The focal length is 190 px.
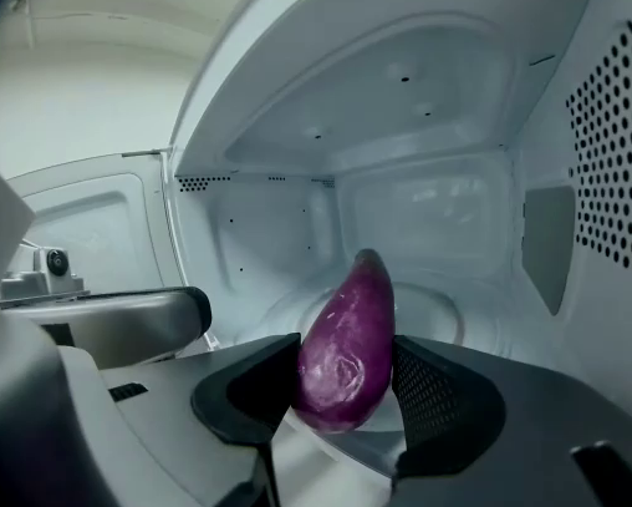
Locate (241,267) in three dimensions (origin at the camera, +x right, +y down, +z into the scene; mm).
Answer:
(-101, 19, 254)

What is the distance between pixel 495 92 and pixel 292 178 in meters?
0.274

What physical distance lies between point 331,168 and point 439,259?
220 mm

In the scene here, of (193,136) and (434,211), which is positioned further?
(434,211)

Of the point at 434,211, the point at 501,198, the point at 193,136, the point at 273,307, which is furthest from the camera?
the point at 273,307

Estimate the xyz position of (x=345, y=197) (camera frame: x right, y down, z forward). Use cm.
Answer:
(5.4, -10.6, 34.2)

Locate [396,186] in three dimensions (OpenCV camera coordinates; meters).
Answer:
(0.125, -0.107, 0.268)

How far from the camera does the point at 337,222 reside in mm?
362

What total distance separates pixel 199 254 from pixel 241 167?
11.0 centimetres

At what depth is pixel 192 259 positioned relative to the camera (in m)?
0.196

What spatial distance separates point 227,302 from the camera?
9.16 inches

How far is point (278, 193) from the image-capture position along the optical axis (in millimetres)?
278

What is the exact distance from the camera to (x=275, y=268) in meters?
0.293

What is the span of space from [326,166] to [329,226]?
0.118 metres

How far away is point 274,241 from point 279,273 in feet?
0.168

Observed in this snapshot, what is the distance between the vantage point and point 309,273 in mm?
339

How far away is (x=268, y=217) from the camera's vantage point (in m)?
0.277

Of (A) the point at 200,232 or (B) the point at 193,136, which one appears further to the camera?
(A) the point at 200,232

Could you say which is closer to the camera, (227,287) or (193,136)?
(193,136)

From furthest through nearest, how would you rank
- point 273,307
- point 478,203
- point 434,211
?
point 273,307 → point 434,211 → point 478,203

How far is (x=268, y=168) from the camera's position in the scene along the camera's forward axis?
233mm

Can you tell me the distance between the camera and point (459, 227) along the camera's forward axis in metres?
0.209

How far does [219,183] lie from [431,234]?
0.960 feet
